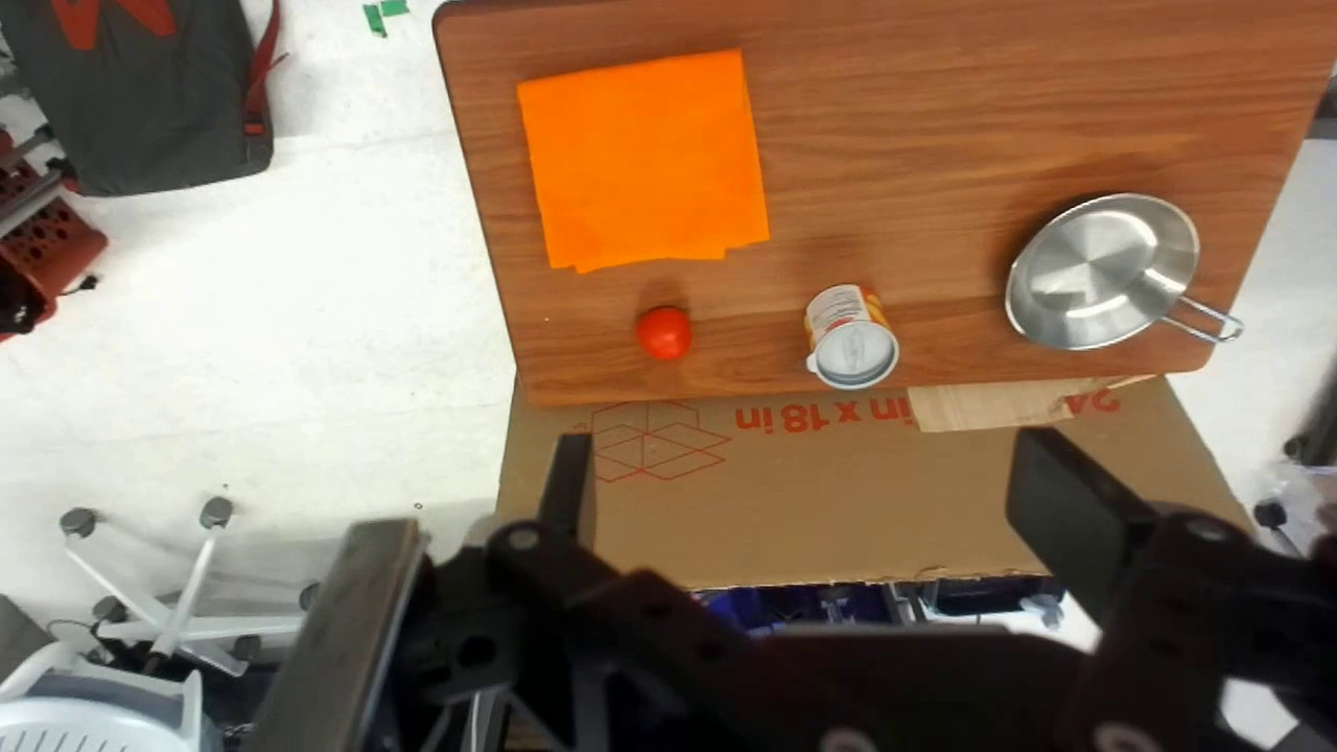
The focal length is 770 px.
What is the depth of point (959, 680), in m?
0.09
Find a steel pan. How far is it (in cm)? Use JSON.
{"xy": [1106, 273], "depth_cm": 57.0}
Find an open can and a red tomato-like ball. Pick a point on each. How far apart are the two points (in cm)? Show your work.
Open can: at (852, 339), depth ≈ 56.3 cm
Red tomato-like ball: at (665, 333), depth ≈ 61.1 cm
Difference across the image ≈ 13.8 cm
Depth difference = 61.1 − 56.3 = 4.8 cm
Straight-line distance = √(difference across the image² + depth difference²) = √(13.8² + 4.8²) = 14.6 cm
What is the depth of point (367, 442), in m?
1.73
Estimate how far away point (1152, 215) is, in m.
0.54
